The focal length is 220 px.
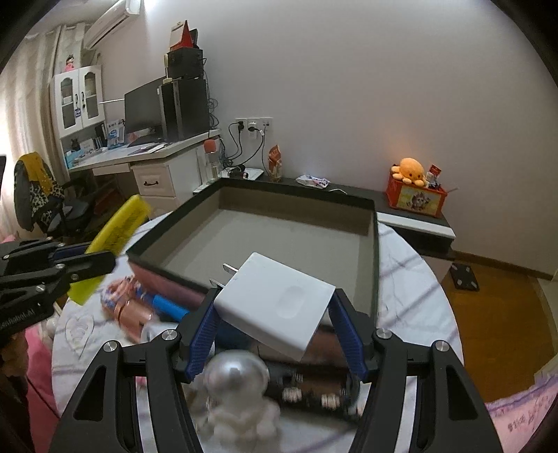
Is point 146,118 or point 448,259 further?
point 146,118

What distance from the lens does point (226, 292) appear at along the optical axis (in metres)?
0.099

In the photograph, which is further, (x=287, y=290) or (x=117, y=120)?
(x=117, y=120)

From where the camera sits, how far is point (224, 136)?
1266 mm

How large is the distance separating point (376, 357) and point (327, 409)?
10.6 centimetres

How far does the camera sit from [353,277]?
0.817ft

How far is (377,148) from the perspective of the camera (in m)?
1.045

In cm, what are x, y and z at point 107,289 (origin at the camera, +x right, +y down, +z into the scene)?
(-21.6, 6.5, 21.0)

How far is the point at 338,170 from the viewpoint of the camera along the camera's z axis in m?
1.200

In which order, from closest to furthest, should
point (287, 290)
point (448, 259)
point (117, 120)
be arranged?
point (287, 290) < point (448, 259) < point (117, 120)

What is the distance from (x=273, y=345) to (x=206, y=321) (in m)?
0.032

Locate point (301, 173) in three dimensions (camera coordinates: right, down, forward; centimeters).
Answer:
(16.2, -40.5, 128.6)

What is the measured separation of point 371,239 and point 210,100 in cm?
137.4

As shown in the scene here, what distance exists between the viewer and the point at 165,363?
57 millimetres

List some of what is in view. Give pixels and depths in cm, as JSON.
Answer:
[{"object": "white plug adapter", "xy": [275, 303], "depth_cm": 9.5}]

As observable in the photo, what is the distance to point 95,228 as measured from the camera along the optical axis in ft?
5.005

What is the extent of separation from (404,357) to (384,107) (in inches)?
49.23

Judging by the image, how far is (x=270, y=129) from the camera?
1.172 m
